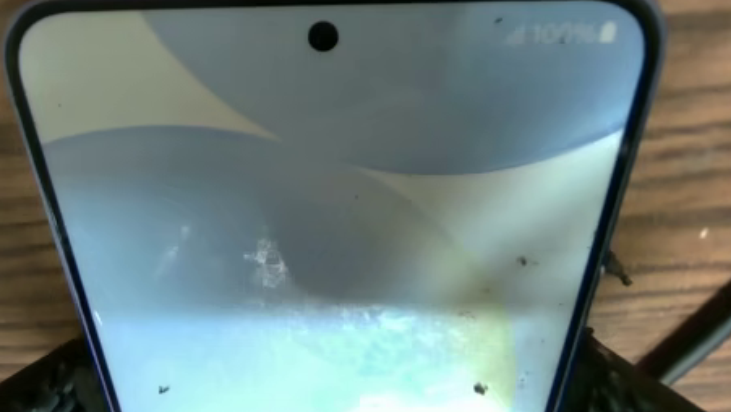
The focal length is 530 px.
camera-to-point (500, 396) distance:
8.6 centimeters
range point (616, 219) to point (167, 255):
6.6 centimeters
point (454, 185) to point (208, 291) dist:
3.7 centimeters
more remote of point (350, 103) and point (222, 375):
point (222, 375)
point (167, 255) camera range:
7.0 centimeters
point (222, 375)–point (350, 103) distance:
4.8 centimeters
